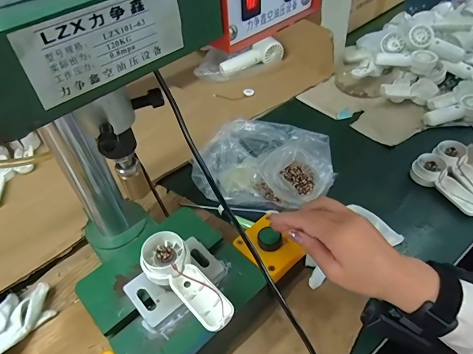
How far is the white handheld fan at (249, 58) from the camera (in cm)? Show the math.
Edges: (219, 66), (282, 46)
Actual span ≈ 15.2 cm
Span in pixels = √((282 - 219)² + (66 - 46)²) = 66 px
Focal length ≈ 350 px
Distance from the camera = focal length · actual span / span in pixels = 350 · 15.2 / 66 = 80.6 cm
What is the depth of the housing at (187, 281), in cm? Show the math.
Edges: (149, 236), (219, 330)
Actual span ≈ 11.0 cm
Span in pixels = √((219 - 149)² + (330 - 236)²) = 117 px
Distance from the camera = focal length · actual span / span in pixels = 350 · 11.0 / 117 = 32.9 cm
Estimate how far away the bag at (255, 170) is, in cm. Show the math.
Edges: (193, 163), (334, 177)
Actual span ≈ 22.0 cm
Span in pixels = √((334 - 193)² + (177 - 163)²) = 142 px
Distance from the camera = focal length · actual span / span in pixels = 350 · 22.0 / 142 = 54.2 cm
